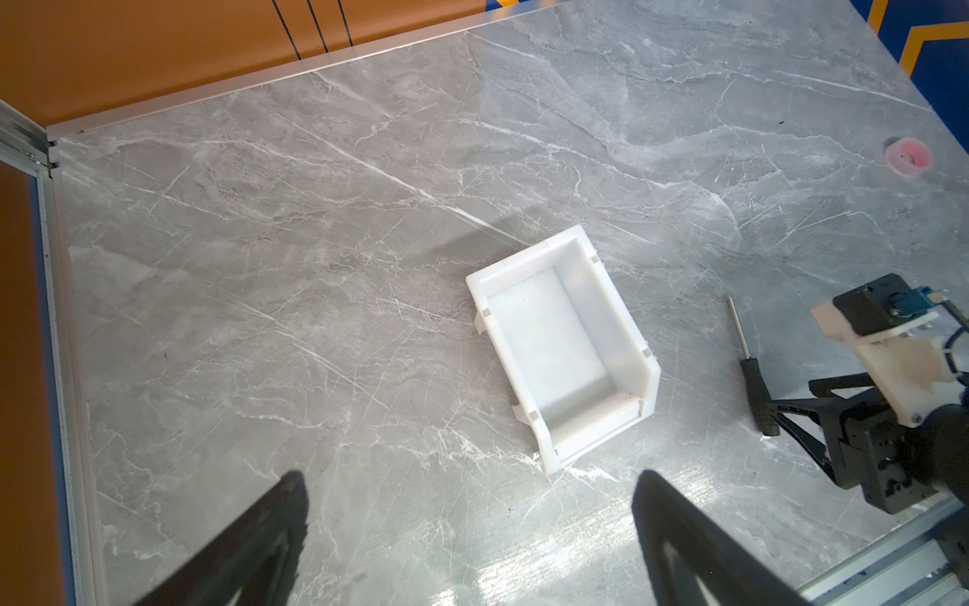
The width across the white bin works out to 12.2 cm.
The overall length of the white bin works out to 18.2 cm.
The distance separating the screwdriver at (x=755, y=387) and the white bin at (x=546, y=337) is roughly 22.6 cm.
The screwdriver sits 35.8 cm from the camera.
